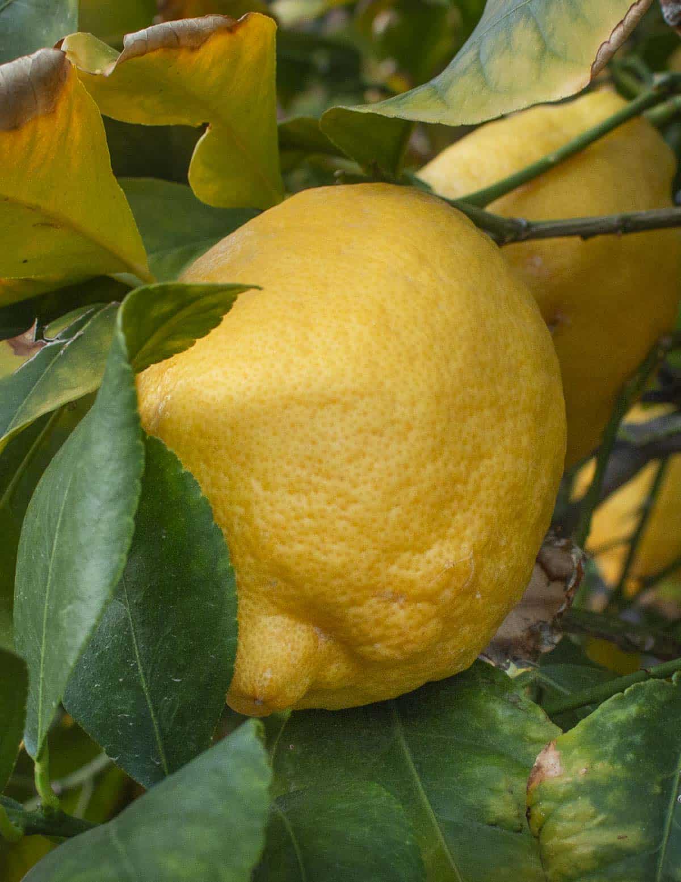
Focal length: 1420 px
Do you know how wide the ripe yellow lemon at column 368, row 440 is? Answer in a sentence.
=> I'd put it at 7.0 centimeters.
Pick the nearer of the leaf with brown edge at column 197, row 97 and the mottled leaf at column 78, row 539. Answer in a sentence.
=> It looks like the mottled leaf is nearer.
